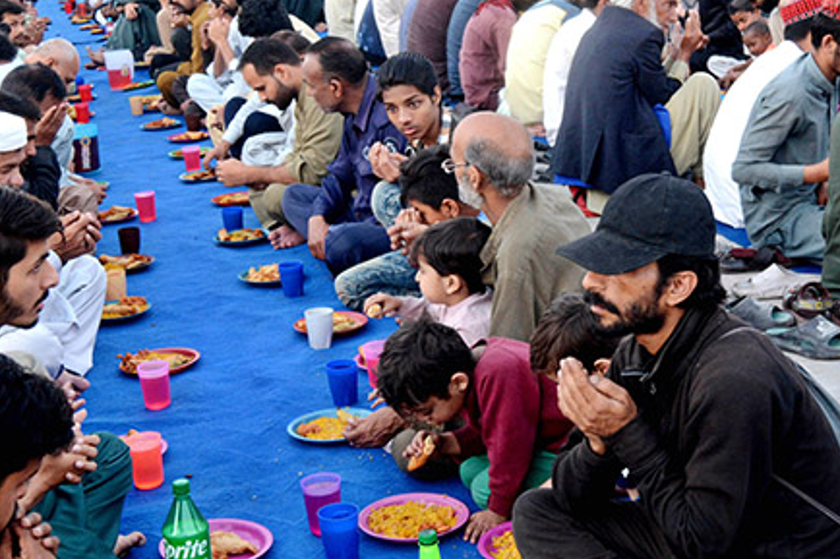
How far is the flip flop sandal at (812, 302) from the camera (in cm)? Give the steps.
Opposite edges: (783, 301), (835, 301)
Real size: about 22.4 cm
Size in pixels = 835 - 783 = 52 px
Focal length: about 1420 px
Distance from the camera = focal length * real size / size in pixels = 1420 * 22.4 / 52 = 611.7 cm
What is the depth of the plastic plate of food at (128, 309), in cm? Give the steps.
Opposite edges: (101, 318), (149, 304)
Real size: about 24.1 cm
Size in pixels = sqrt((149 - 101)^2 + (318 - 304)^2) = 50 px
Distance from the camera = focal length * real size / size in pixels = 1420 * 24.1 / 50 = 684.4 cm
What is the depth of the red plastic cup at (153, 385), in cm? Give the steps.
Opposite edges: (151, 359), (157, 411)
Real size: about 20.5 cm
Size in pixels = sqrt((157 - 151)^2 + (411 - 359)^2) = 52 px
Distance from the camera = focal length * real size / size in pixels = 1420 * 20.5 / 52 = 559.8 cm
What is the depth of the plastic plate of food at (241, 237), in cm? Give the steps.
Opposite edges: (215, 238), (267, 237)
Real size: about 29.0 cm
Size in pixels = sqrt((267 - 215)^2 + (238 - 237)^2) = 52 px
Distance from the camera = focal length * real size / size in pixels = 1420 * 29.0 / 52 = 791.9 cm
